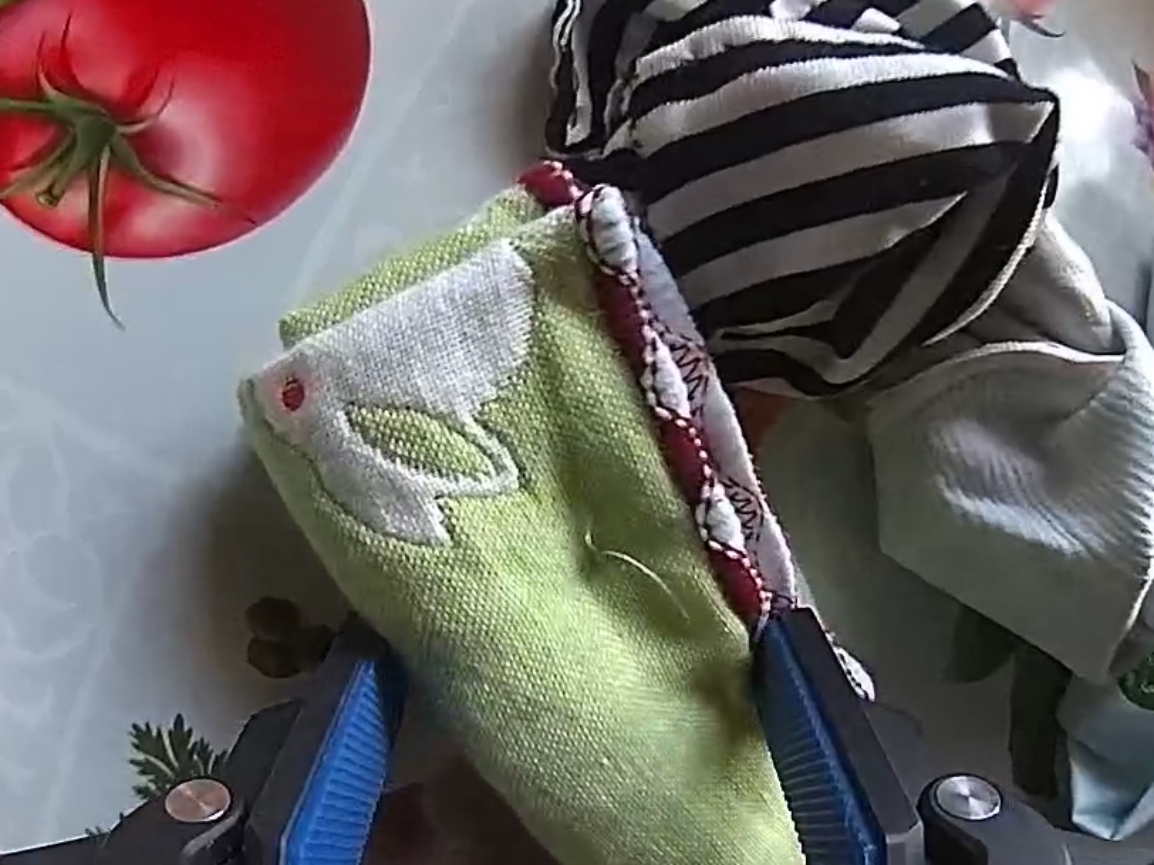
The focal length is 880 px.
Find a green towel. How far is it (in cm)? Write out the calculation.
Pixel: (503, 439)
Opposite edges: (419, 691), (759, 496)
Size in the image = sqrt((759 - 419)^2 + (691 - 496)^2) = 392 px
Real size ≈ 4.9 cm
Distance from the camera = focal length * real size / size in the image = 880 * 4.9 / 392 = 11.0 cm
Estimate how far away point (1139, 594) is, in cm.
12.1
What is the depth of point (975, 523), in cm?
13.3
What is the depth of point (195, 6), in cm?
11.9
